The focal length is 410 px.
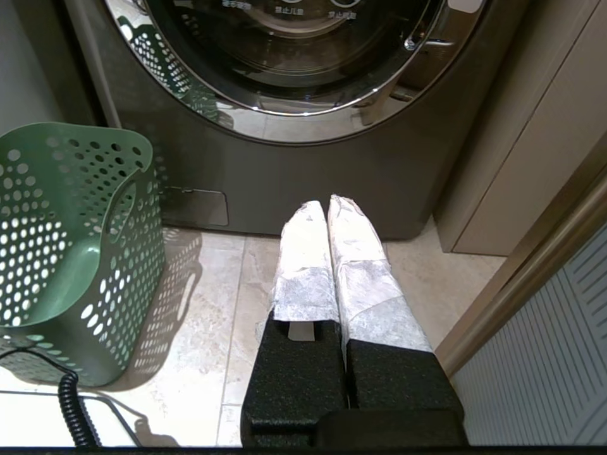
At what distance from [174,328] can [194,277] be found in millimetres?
123

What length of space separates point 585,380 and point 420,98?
1.583ft

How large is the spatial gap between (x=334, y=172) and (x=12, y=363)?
621mm

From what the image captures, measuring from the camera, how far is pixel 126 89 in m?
0.68

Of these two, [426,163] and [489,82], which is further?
[426,163]

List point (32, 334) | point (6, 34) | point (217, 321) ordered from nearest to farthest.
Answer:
point (32, 334) < point (6, 34) < point (217, 321)

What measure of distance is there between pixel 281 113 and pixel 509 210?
51.4cm

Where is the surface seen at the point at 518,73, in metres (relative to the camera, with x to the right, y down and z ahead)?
(0.342, -0.246, 0.662)

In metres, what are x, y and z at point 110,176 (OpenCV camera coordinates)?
(-0.372, -0.099, 0.781)

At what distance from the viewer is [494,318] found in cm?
41.0

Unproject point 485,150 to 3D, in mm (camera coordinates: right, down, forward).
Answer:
(336, -144, 770)

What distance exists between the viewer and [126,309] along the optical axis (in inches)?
26.45

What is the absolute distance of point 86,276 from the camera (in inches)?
33.87

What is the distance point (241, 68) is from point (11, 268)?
53.7cm

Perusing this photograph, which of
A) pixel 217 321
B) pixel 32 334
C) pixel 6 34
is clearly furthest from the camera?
pixel 217 321

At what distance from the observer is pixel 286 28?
0.59 meters

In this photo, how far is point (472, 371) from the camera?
18.28 inches

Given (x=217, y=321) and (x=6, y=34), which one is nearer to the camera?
(x=6, y=34)

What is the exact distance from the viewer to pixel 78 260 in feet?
2.87

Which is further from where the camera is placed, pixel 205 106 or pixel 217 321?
pixel 217 321

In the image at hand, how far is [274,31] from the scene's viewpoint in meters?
0.59

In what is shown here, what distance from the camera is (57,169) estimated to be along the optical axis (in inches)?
30.55

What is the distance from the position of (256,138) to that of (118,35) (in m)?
0.26
